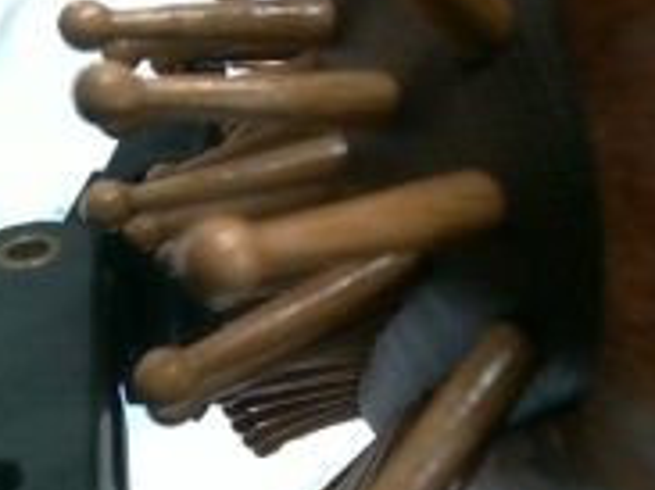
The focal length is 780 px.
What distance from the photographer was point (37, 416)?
2.56 inches

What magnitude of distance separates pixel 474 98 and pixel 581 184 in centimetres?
1.3

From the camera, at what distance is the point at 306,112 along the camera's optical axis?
0.077 meters

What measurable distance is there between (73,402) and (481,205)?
39mm

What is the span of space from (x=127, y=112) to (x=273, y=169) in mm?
17

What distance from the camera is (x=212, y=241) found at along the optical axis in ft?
0.212

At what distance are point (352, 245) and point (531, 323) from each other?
0.017 meters

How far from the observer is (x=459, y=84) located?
0.228 feet

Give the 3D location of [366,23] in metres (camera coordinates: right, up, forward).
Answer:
(0.004, 0.023, 0.079)

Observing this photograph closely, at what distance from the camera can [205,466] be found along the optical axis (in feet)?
0.993

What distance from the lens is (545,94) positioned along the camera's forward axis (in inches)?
2.44

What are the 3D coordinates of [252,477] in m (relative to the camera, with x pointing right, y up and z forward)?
(-0.029, -0.090, 0.308)

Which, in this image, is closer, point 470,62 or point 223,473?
point 470,62

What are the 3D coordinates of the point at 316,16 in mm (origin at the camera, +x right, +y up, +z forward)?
(-1, 25, 84)

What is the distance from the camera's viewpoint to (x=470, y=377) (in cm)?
6.9

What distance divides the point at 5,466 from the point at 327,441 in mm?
277

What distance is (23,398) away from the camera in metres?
0.067

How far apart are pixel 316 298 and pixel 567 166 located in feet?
0.082

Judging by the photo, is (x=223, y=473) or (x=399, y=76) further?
(x=223, y=473)

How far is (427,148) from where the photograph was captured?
7.4cm

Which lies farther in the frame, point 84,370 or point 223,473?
point 223,473
